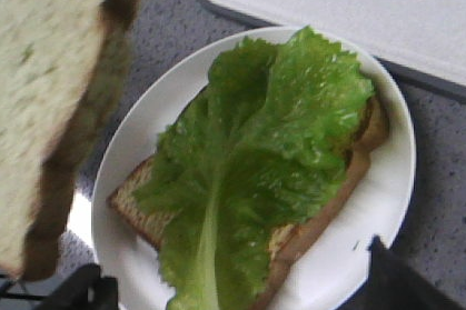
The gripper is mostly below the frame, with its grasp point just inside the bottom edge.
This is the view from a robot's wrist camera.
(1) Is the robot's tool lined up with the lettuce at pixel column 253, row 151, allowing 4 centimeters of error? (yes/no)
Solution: Yes
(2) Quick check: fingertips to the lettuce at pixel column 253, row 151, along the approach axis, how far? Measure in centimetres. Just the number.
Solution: 13.9
